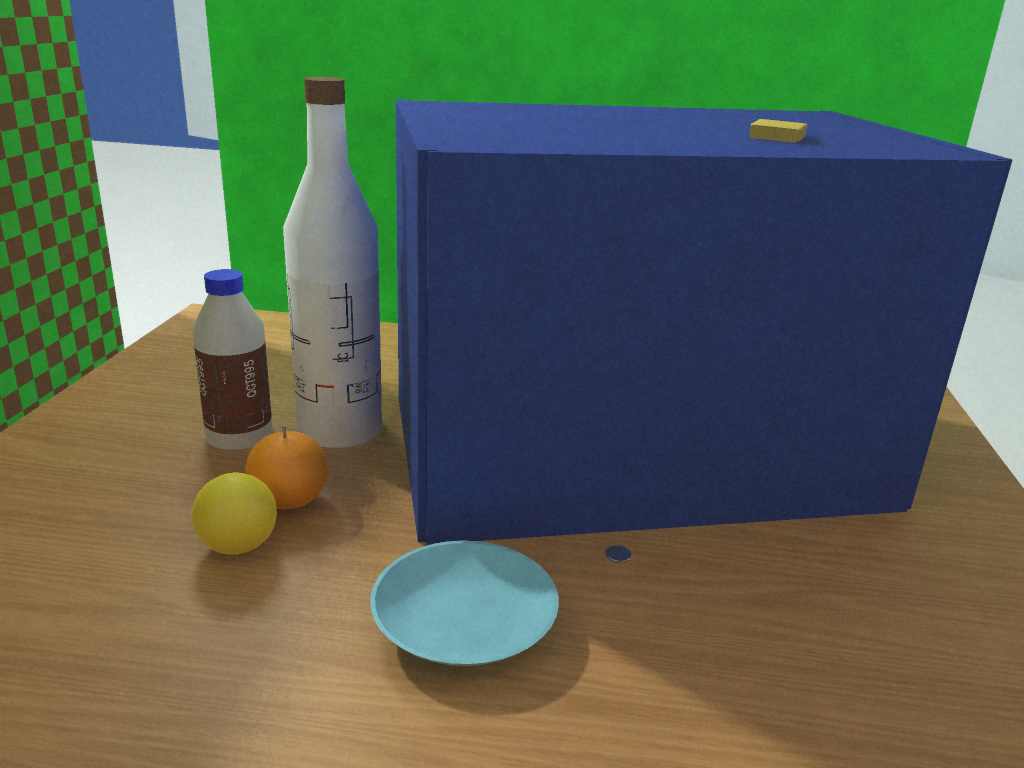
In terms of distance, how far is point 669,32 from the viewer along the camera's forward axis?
3.159 feet

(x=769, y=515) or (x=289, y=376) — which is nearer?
(x=769, y=515)

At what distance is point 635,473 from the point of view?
62.4 centimetres

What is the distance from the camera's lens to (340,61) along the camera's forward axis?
1029 mm

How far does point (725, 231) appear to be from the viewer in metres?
0.554

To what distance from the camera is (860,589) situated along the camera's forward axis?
59.4 cm

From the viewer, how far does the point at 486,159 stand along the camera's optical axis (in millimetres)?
507

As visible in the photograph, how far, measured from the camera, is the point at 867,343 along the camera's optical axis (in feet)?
2.007

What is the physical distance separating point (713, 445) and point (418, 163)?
0.973 ft

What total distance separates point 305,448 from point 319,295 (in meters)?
0.128

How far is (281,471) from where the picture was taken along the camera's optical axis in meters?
0.619

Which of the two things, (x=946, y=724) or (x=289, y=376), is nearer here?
(x=946, y=724)

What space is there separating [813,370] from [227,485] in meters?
0.421

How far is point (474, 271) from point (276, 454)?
0.212 meters

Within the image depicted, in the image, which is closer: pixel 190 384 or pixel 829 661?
pixel 829 661

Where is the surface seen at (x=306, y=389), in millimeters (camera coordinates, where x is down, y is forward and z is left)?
(5, 722, 175)

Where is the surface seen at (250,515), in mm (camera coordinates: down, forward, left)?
(89, 571, 176)
